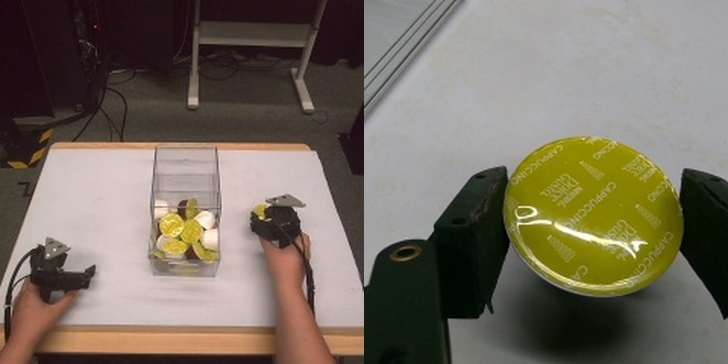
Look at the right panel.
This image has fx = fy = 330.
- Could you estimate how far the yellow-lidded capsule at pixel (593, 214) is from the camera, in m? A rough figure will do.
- 0.09 meters.
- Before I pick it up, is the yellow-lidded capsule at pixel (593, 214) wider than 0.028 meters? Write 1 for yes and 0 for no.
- 1
